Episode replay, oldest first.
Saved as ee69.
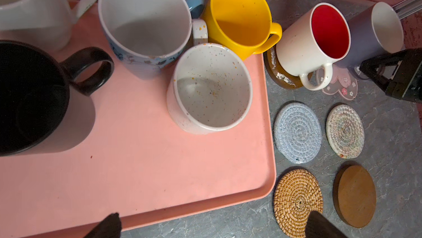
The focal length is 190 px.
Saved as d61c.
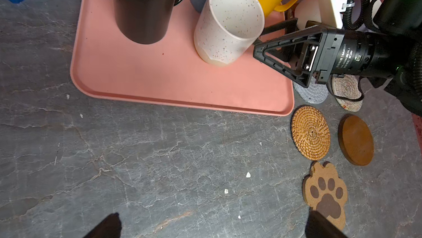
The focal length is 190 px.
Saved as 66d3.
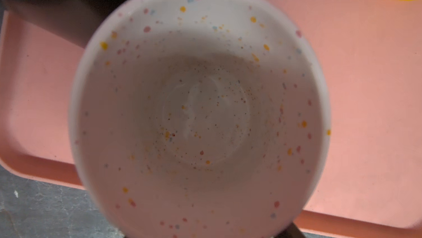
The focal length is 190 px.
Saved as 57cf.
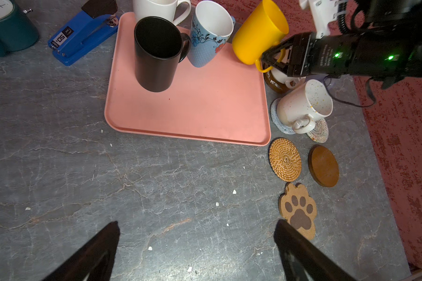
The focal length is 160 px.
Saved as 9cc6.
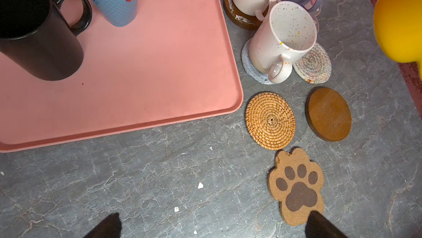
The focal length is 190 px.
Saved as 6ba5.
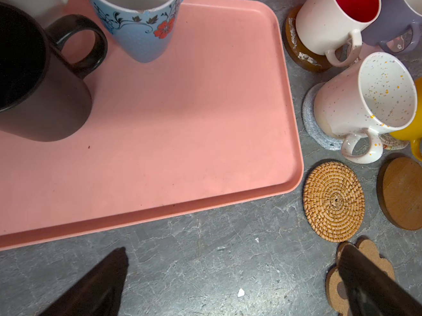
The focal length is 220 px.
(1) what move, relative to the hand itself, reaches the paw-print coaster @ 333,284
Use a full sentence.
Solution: To bring the fingertips to the paw-print coaster @ 333,284, the gripper must move 14 cm right, 21 cm down and 11 cm forward.
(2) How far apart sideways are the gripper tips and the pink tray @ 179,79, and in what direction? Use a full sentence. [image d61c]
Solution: Laterally, the pink tray @ 179,79 lies away from the gripper tips by 5 cm left.
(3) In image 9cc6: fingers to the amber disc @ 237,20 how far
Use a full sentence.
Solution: Distance from the claw tips to the amber disc @ 237,20 is estimated at 39 cm.
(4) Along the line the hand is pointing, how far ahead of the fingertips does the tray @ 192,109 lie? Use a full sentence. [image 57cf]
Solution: Measured along the approach axis, the fingertips are short of the tray @ 192,109 by 29 cm.
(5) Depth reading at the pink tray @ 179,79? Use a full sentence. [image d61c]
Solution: The picture puts the pink tray @ 179,79 at a depth of 31 cm.
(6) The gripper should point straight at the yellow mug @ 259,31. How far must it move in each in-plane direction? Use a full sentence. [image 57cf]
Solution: The planar move that aligns the end effector with the yellow mug @ 259,31 is 13 cm right and 13 cm up.
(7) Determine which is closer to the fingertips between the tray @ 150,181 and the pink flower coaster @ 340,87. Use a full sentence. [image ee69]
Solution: From the fingertips, the nearer of the tray @ 150,181 and the pink flower coaster @ 340,87 is the tray.
